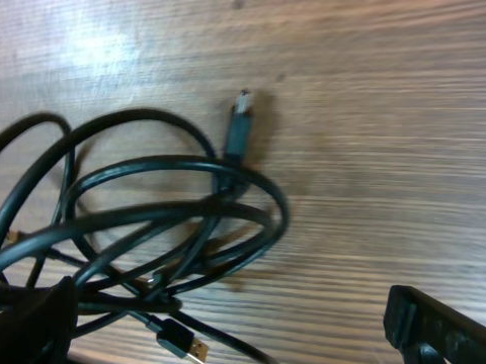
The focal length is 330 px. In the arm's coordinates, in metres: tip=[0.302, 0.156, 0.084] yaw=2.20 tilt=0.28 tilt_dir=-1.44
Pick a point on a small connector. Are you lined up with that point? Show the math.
Small connector: at (177, 340)
Going straight down, the gripper lands at: (279, 194)
Gap right in the picture ≈ -0.051 m
Gap up in the picture ≈ -0.083 m
Picture right, in the arm's axes = (cos(yaw), sin(yaw)) = (cos(2.20), sin(2.20)) = (-0.589, 0.808)
Picture up, in the arm's axes = (-sin(yaw), cos(yaw)) = (-0.808, -0.589)
Move = gap right · picture right + gap up · picture up = -0.051 · (-0.589, 0.808) + (-0.083) · (-0.808, -0.589) = (0.097, 0.008) m
Target = tip + move = (0.302, 0.156) + (0.097, 0.008) = (0.399, 0.164) m
Distance to move = √(0.097² + 0.008²) = 0.097 m
Lined up (within 0.02 m)? 0.097 ≥ 0.02, so no
